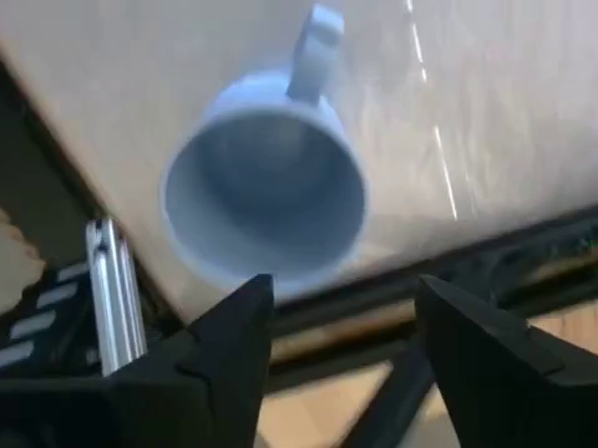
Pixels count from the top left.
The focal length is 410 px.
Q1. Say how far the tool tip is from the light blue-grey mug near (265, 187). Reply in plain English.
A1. Right now, the light blue-grey mug near (265, 187) is 15.1 cm from the gripper tips.

